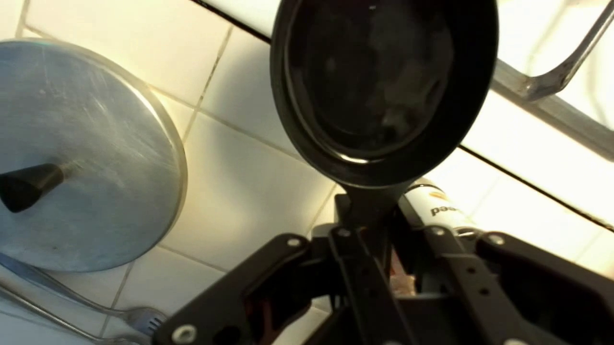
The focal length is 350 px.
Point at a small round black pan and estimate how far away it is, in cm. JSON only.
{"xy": [384, 86], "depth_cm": 16.5}
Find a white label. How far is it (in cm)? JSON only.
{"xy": [436, 208], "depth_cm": 21.6}
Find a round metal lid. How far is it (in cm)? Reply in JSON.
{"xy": [111, 143], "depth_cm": 21.6}
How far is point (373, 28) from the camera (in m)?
0.15
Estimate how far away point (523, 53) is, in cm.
25.9
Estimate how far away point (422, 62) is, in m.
0.16
